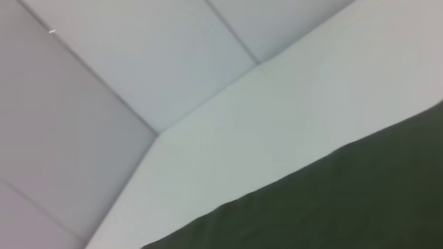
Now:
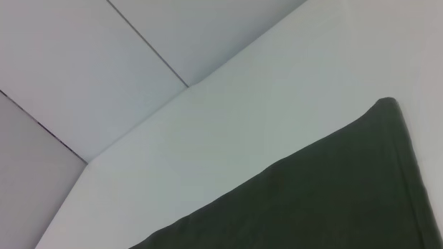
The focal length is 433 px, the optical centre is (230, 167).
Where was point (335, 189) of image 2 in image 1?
[403, 177]
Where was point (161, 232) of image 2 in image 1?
[227, 206]
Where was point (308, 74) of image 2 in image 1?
[382, 58]
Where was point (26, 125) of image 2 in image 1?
[105, 96]
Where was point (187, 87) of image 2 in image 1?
[258, 63]
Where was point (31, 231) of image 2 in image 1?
[107, 195]
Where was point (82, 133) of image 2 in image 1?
[154, 106]
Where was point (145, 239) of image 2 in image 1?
[211, 211]
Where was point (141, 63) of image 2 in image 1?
[213, 40]
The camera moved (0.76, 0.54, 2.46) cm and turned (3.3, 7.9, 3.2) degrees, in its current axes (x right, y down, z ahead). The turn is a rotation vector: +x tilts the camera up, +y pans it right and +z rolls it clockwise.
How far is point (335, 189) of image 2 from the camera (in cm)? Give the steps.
In image 1: (403, 177)
Lens distortion: small
Corrected for the turn = (403, 177) rotated by (-3.3, -7.9, -3.2) degrees = (338, 193)
Parallax in y = 193 - 189 = 4 px, too small to triangulate
Depth by eye ≈ 38.0 cm
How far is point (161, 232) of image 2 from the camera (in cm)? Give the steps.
In image 1: (227, 206)
Lens distortion: small
Corrected for the turn = (227, 206) rotated by (-3.3, -7.9, -3.2) degrees = (170, 234)
Parallax in x = 170 - 161 = 9 px, too small to triangulate
Depth by eye ≈ 57.0 cm
